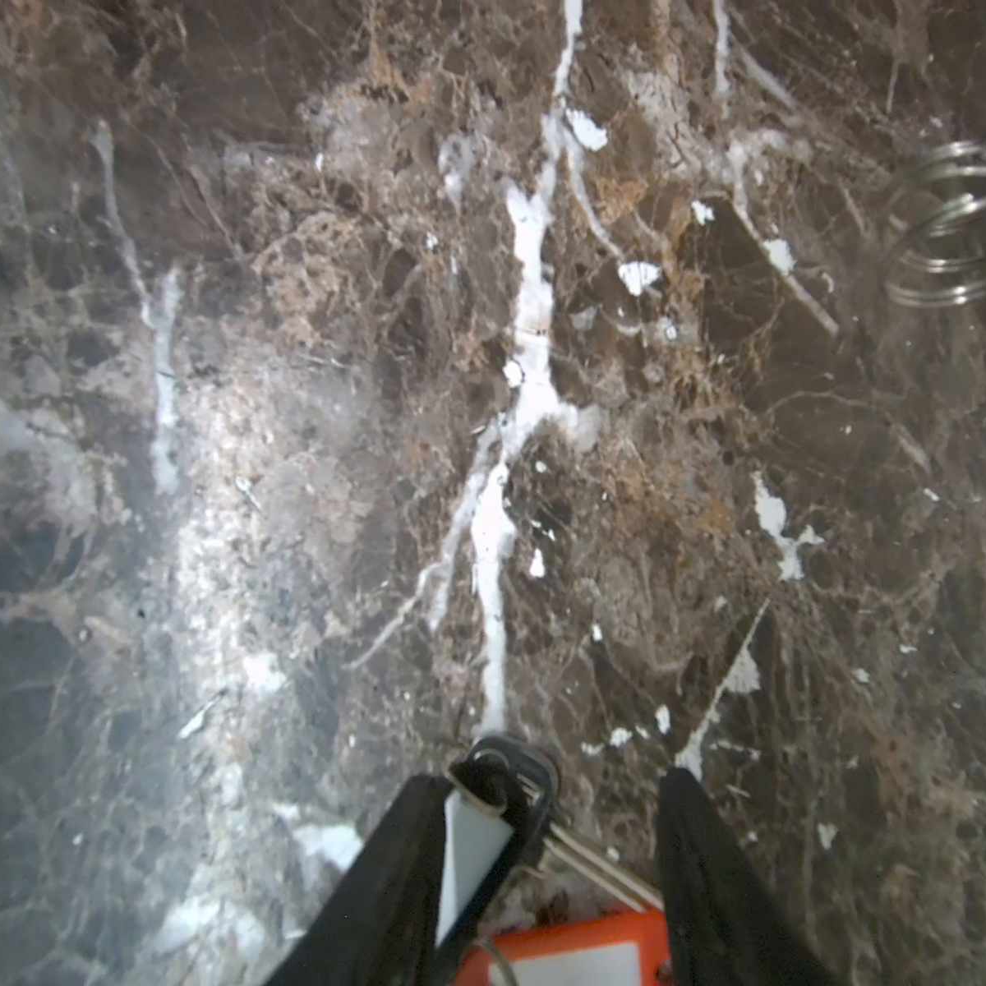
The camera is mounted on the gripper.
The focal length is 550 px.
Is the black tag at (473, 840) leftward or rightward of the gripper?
left

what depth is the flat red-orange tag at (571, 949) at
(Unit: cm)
roughly 11.0 cm

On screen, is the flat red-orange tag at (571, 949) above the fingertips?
no

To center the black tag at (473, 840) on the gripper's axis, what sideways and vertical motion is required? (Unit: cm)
1.4 cm left and 2.3 cm down

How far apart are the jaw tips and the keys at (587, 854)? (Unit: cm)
roughly 3.1 cm

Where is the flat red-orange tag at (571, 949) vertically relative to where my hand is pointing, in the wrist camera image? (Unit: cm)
3.9 cm down

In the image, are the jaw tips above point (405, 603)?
no

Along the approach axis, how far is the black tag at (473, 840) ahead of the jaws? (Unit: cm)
roughly 0.8 cm

